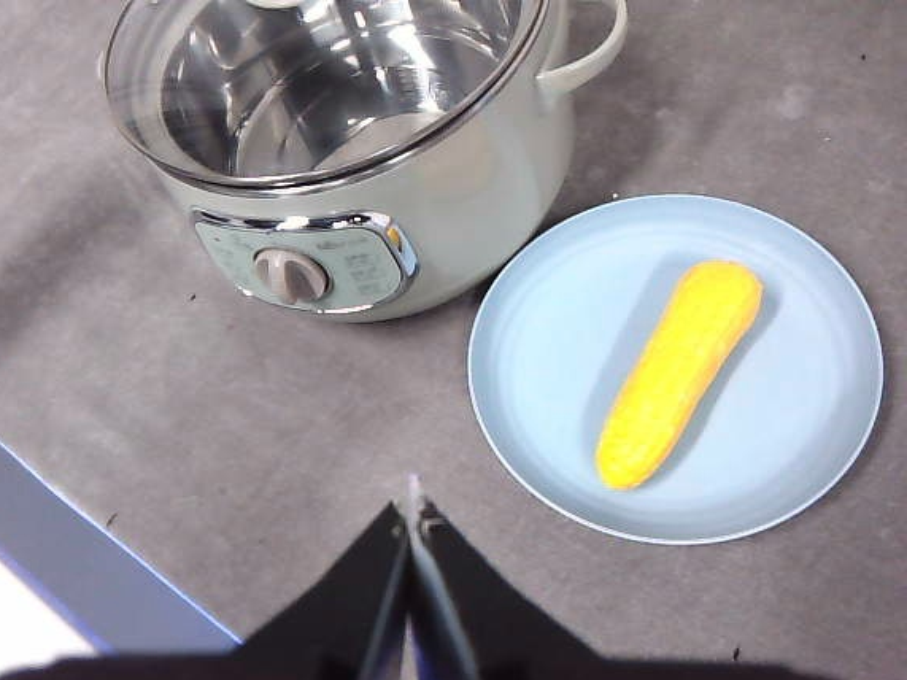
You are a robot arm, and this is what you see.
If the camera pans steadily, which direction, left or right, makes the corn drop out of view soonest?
left
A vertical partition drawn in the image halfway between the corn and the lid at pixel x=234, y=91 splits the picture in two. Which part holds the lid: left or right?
left
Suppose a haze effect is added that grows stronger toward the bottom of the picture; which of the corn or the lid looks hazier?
the corn
